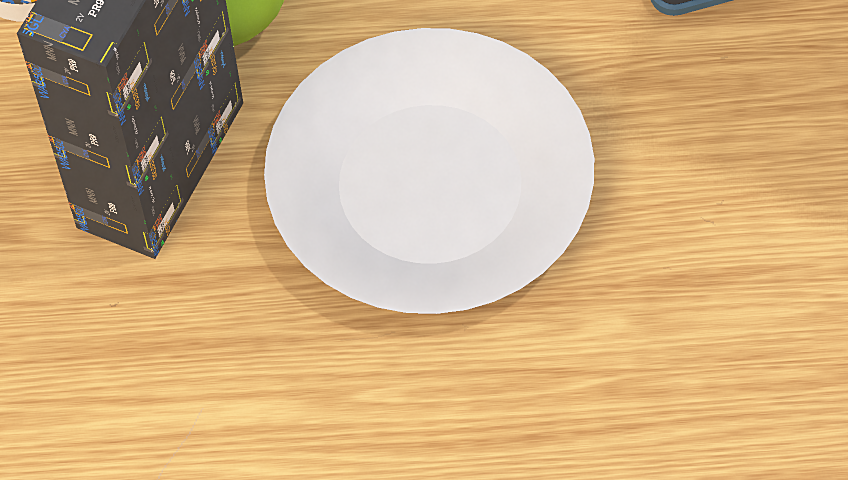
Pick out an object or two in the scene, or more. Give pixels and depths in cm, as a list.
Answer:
- plate (429,170): 116.4 cm

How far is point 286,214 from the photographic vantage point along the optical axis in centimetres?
114.0

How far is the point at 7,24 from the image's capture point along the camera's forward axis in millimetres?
1214

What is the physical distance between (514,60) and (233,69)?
129 millimetres

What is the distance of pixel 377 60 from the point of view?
1180 mm

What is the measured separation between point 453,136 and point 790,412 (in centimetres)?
20.0

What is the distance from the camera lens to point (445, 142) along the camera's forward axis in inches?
46.10

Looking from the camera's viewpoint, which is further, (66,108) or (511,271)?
(511,271)

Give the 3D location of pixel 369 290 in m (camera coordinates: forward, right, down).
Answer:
(1.121, -0.024, 0.022)

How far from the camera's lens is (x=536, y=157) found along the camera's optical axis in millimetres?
1161

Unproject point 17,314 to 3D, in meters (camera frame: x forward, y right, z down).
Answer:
(1.140, -0.181, 0.033)

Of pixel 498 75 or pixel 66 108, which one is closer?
pixel 66 108

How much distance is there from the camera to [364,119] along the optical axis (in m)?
1.18

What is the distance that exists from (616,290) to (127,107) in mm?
238

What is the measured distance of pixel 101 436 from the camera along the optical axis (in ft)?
3.64

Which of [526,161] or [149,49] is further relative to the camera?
[526,161]

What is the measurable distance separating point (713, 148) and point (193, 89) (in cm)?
24.0

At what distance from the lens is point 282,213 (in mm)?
1140
